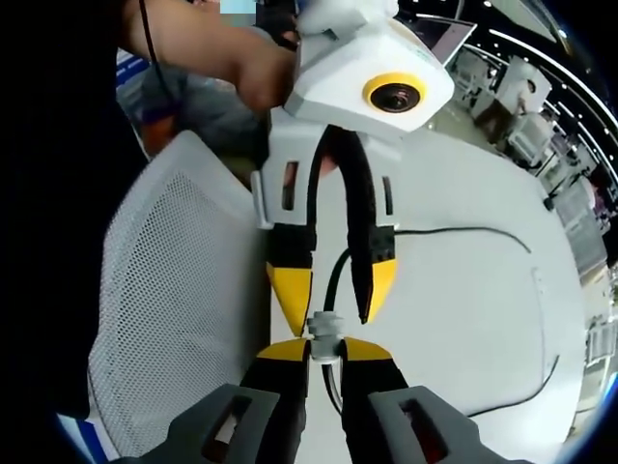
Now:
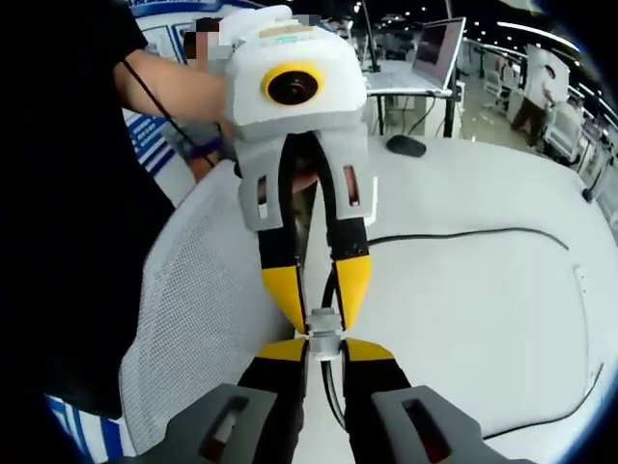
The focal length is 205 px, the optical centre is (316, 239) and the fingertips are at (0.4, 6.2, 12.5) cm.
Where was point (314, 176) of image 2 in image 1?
[334, 172]
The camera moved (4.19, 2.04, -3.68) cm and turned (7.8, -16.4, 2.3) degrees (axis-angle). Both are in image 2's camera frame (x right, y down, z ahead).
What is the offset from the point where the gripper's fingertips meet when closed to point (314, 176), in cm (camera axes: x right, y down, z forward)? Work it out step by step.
Match in image 1: (334, 172)
Lens distortion: small
With the camera's turn undone = (334, 172) rotated by (-7.8, 16.4, -2.3) degrees = (392, 197)
Shift in x = 392 - 314 = 78 px
Pixels from centre = 392 - 316 = 76 px
Depth = (focal length · move right - pixels from centre · move ahead) / shift = (205 · 4.19 - 76 · (-3.68)) / 78 = (858.95 - (-279.68)) / 78 = 1138.63 / 78 = 14.6 cm
Right of the camera ≈ -0.2 cm
Down from the camera ≈ -4.7 cm
From the fingertips = (right, down, depth) - fingertips = (-0.2, -4.7, 14.6) - (0.4, 6.2, 12.5) = (-0.6, -10.9, 2.1) cm
Would closing now pinch that exact spot? no
